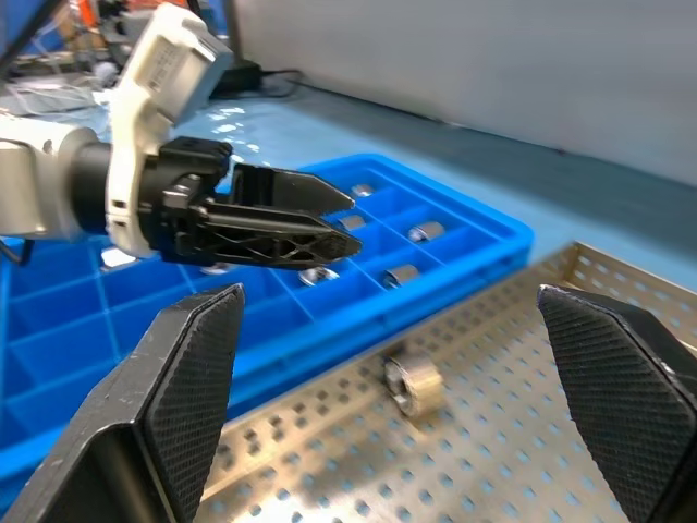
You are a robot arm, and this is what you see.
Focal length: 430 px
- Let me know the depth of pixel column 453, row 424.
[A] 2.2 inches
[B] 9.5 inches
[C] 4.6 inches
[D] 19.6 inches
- [B]
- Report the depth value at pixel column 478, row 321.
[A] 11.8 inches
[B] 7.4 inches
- [A]
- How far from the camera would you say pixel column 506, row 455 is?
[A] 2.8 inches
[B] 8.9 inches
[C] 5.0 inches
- [B]
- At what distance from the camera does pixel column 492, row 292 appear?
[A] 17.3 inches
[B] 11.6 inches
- [B]
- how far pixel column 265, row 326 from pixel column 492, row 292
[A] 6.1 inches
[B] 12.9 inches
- [A]
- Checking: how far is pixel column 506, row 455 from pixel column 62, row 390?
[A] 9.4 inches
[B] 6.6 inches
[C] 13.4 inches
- [A]
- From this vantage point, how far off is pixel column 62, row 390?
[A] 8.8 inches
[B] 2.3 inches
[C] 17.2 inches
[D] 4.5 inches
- [A]
